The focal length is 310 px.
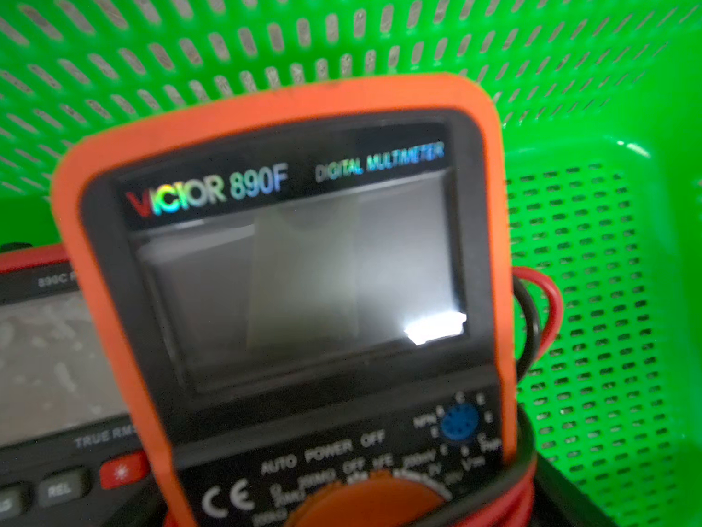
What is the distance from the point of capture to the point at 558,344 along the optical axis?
0.145 meters

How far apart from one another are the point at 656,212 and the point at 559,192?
46mm

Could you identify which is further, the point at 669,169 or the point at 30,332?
the point at 669,169

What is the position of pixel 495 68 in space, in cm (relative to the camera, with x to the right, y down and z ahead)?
(4.6, -5.8, 10.0)

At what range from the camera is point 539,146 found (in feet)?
0.465

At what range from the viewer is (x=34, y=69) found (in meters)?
0.077

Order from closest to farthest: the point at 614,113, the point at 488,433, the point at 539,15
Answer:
the point at 488,433
the point at 539,15
the point at 614,113

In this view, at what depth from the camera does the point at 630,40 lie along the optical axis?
97 millimetres

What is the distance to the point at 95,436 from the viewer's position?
0.086m

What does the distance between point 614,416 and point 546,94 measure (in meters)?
0.141

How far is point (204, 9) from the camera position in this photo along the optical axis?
0.233ft

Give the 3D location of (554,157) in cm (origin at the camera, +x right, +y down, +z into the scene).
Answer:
(9.4, -4.6, 14.3)

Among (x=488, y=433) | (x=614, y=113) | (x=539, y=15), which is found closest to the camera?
(x=488, y=433)

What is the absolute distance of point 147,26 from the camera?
2.87 inches

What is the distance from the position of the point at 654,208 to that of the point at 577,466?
120mm

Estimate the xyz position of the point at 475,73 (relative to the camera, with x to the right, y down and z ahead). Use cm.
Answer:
(4.0, -5.7, 10.1)

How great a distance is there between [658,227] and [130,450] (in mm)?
225

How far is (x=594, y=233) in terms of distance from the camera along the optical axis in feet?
0.479

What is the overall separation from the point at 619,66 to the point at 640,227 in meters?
0.077

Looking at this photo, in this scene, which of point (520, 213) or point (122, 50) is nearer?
point (122, 50)

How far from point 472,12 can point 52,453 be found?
0.516ft

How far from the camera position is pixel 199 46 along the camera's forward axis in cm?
7.9

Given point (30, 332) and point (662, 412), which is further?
point (662, 412)
